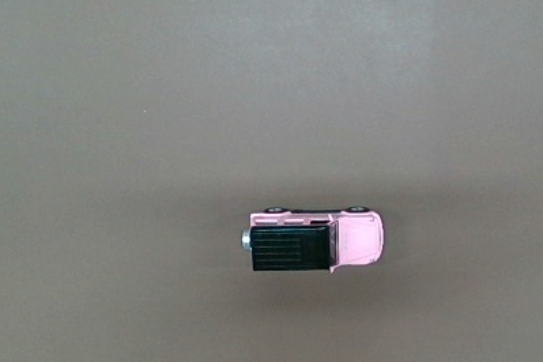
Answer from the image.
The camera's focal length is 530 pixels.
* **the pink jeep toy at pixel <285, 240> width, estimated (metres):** 0.054
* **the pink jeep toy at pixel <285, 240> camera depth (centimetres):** 47.1
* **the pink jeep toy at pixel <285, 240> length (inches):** 5.1
